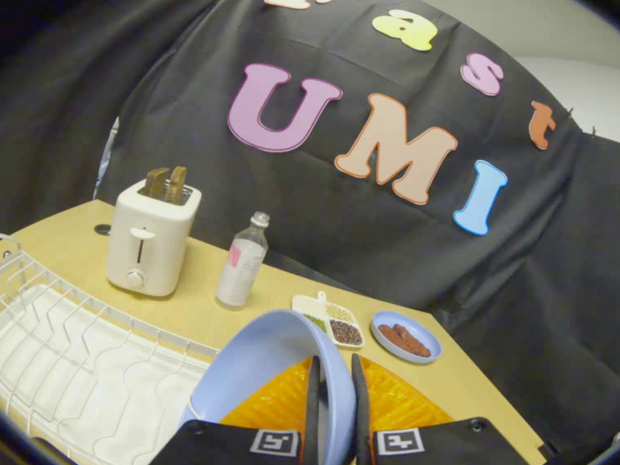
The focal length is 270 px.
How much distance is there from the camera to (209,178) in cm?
75.0

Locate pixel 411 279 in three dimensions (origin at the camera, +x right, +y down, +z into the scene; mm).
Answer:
(339, 179, 849)

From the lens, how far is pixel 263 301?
517mm

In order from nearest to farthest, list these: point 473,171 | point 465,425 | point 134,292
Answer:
1. point 465,425
2. point 134,292
3. point 473,171

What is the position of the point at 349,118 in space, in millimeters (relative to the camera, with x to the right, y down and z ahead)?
(109, -395, 741)

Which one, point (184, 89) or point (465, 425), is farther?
point (184, 89)

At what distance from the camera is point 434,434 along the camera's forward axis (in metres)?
0.053

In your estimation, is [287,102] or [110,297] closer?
[110,297]

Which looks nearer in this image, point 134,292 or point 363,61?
point 134,292

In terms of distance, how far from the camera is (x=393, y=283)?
33.68 inches

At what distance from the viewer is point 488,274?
2.826 ft

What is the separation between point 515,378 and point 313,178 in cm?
112.1

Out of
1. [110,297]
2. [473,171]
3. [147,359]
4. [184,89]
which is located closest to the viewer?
[147,359]

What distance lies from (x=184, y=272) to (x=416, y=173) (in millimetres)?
724

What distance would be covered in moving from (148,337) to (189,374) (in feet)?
0.282

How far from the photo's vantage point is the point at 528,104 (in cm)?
74.1

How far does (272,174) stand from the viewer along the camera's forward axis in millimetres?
774

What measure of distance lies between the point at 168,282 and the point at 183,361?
0.160m

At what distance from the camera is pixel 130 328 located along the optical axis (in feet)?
0.960

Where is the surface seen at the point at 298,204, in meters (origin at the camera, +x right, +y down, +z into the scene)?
(-0.035, -0.096, 0.801)

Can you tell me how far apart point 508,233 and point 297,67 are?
3.233 ft

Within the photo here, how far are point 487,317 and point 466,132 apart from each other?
85.8 centimetres

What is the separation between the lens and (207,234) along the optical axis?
0.799 m
